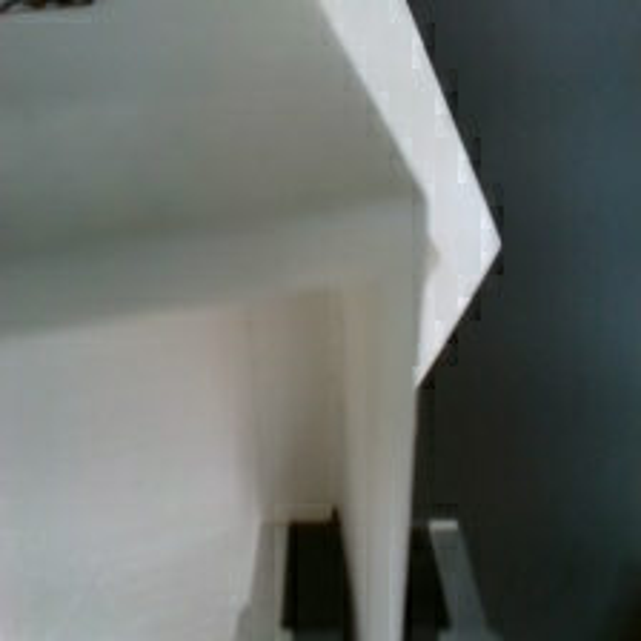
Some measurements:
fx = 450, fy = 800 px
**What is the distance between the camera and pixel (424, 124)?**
15.6 centimeters.

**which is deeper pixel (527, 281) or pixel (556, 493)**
Pixel (556, 493).

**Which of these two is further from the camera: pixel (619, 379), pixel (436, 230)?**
Pixel (619, 379).

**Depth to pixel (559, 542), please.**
30.8 centimeters.

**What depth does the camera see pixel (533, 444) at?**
27.1 centimeters.

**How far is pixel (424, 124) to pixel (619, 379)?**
20.0 centimeters.

